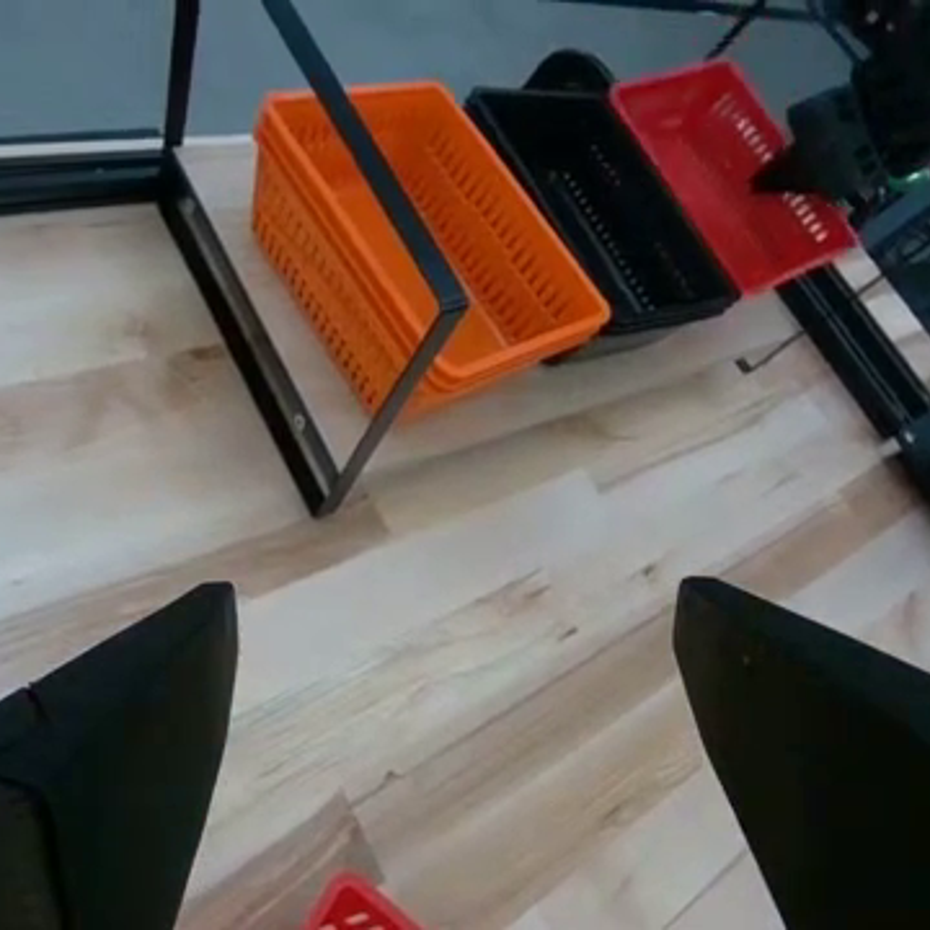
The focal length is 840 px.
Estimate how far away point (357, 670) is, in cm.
38.5
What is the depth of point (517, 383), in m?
0.451
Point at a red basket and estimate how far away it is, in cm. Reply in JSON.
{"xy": [691, 112], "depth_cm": 56.9}
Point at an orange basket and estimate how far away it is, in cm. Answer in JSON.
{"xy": [329, 241], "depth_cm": 35.2}
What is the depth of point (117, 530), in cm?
36.6
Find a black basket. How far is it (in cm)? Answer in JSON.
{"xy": [564, 143], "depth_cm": 52.4}
